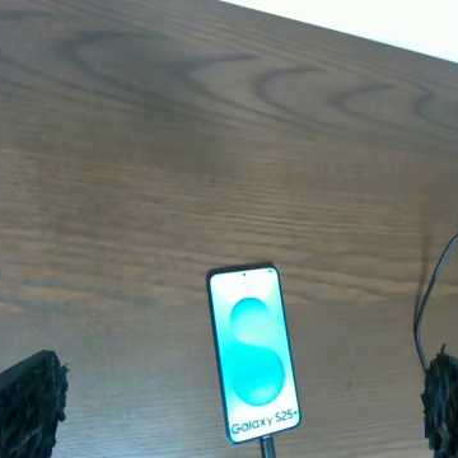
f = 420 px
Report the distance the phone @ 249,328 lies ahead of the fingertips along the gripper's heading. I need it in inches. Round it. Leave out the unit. 10
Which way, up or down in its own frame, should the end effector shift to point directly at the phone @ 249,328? down
